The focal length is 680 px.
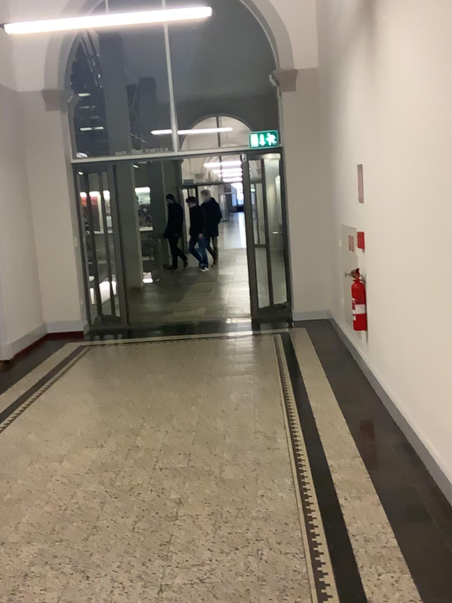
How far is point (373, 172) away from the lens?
16.0 ft

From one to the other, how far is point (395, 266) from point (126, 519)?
2213mm

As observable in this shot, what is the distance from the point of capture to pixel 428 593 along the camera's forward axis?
261 cm

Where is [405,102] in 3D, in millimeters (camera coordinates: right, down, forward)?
(981, -1089, 3699)

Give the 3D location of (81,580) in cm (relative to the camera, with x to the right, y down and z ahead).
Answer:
(-60, 116, 287)

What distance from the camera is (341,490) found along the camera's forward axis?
11.6 feet

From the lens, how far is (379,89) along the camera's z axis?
14.4 feet

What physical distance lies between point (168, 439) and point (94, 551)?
4.74ft

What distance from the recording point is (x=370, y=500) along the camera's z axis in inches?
134

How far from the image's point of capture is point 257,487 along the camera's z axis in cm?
366

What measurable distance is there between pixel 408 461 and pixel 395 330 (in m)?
0.90

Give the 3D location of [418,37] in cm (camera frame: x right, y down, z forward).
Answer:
(94, -129, 331)

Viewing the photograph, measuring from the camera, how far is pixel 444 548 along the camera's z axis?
9.51ft

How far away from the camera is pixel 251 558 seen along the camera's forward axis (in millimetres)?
2951

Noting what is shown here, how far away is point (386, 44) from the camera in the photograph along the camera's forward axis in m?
4.07
